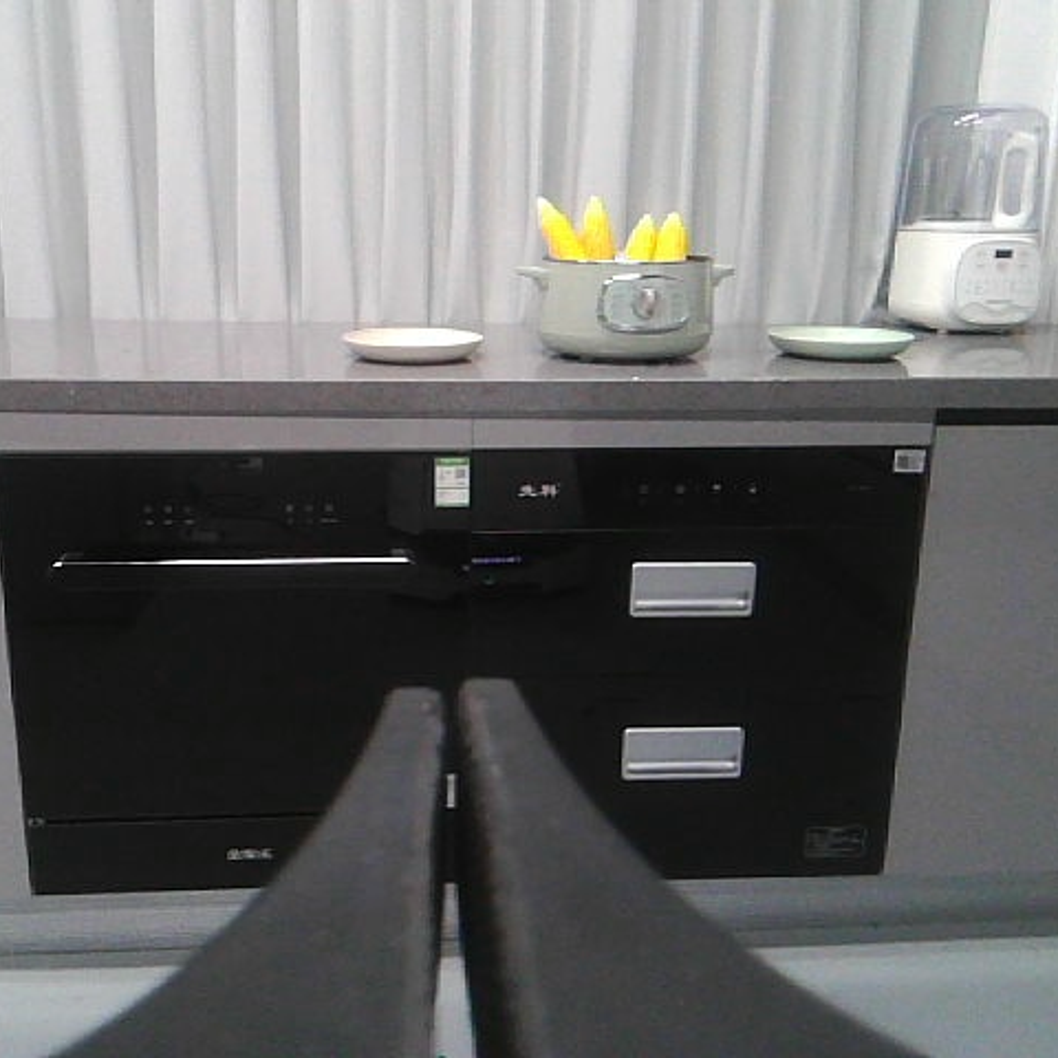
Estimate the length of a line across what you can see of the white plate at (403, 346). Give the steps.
Physical size: about 18.2 cm
Edge pixels: (344, 346), (481, 346)
Size in the image = 481 - 344 = 137 px
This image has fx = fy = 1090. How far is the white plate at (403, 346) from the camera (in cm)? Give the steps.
Depth = focal length * physical size / size in the image = 1090 * 18.2 / 137 = 144.8 cm
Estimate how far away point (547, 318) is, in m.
1.476
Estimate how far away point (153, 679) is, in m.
1.385
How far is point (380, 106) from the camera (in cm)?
183.5
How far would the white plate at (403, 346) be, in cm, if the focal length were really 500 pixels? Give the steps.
Depth = focal length * physical size / size in the image = 500 * 18.2 / 137 = 66.4 cm
